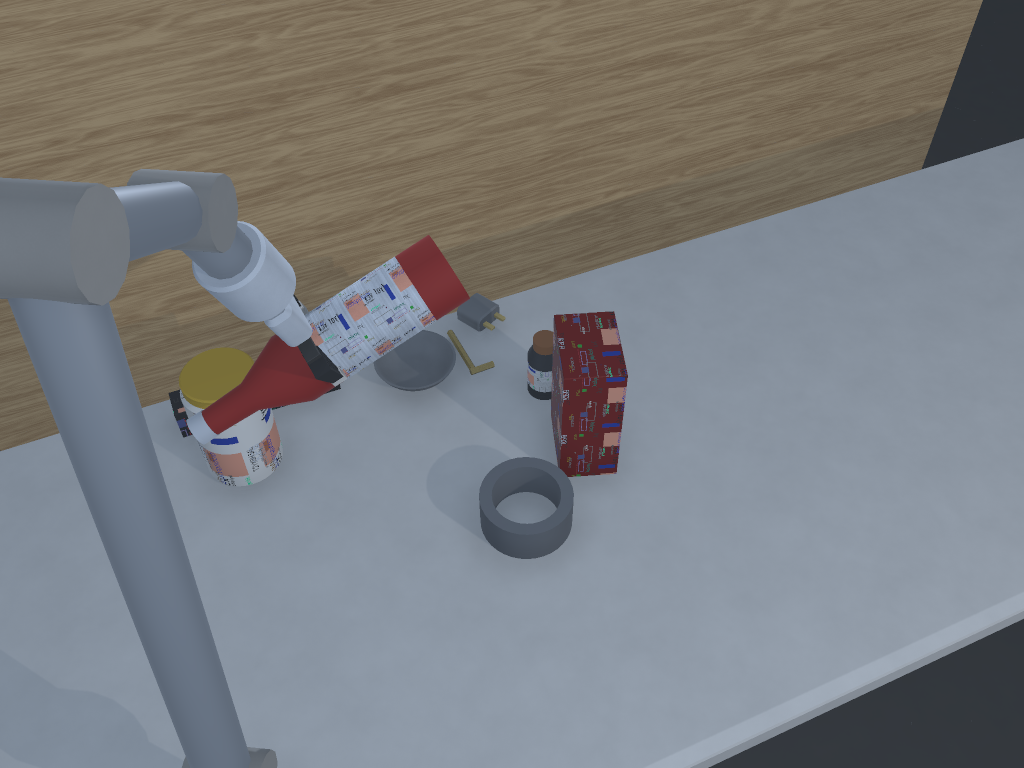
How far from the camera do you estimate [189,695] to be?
67.3cm

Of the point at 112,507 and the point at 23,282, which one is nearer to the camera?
the point at 23,282

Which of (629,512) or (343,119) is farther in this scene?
(343,119)

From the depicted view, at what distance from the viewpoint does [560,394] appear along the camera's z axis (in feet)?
3.476

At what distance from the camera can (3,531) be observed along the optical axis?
43.20 inches

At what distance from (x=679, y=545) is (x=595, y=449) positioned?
141 millimetres

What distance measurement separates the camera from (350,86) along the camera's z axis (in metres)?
1.414

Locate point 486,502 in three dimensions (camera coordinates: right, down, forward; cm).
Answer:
(-2.8, 12.9, 105.9)

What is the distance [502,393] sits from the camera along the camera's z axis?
48.39 inches

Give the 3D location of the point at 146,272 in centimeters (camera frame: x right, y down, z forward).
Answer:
(-55.9, -17.1, 149.0)

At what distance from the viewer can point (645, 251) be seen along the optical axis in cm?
192.6

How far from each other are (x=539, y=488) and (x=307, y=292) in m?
0.707

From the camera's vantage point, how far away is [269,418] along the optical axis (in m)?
1.099

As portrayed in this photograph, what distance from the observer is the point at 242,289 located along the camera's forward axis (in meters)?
0.777

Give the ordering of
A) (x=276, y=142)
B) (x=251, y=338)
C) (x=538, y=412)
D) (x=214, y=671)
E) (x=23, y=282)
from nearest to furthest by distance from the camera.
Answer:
1. (x=23, y=282)
2. (x=214, y=671)
3. (x=538, y=412)
4. (x=276, y=142)
5. (x=251, y=338)

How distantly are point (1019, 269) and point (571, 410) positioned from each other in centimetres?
75.4

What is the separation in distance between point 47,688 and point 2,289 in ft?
2.175

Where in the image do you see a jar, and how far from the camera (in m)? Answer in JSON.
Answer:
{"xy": [242, 442], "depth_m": 1.076}
